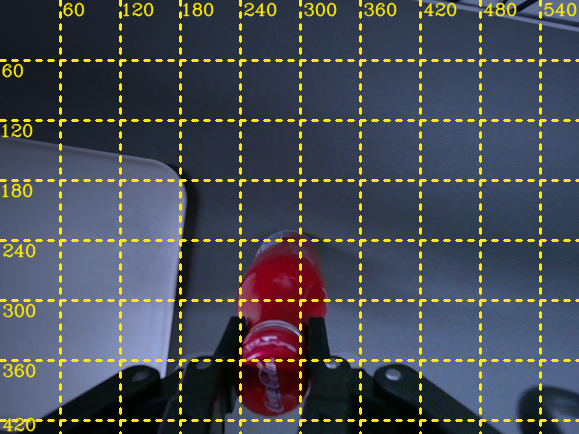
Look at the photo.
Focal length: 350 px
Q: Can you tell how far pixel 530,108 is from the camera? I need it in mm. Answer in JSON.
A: {"value_mm": 306}
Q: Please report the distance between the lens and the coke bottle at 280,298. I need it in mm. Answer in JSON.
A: {"value_mm": 160}
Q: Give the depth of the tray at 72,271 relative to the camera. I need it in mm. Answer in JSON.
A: {"value_mm": 315}
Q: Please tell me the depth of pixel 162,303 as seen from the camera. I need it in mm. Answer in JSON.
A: {"value_mm": 318}
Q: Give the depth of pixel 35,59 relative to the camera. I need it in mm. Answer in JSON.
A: {"value_mm": 298}
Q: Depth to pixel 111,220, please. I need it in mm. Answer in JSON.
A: {"value_mm": 311}
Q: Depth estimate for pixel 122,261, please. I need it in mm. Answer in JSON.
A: {"value_mm": 315}
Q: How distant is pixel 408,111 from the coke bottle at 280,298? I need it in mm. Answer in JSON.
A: {"value_mm": 223}
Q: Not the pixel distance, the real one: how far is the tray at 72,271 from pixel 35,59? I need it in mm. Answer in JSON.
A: {"value_mm": 188}
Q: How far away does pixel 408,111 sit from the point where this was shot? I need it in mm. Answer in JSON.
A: {"value_mm": 305}
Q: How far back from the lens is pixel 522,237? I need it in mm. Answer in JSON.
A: {"value_mm": 317}
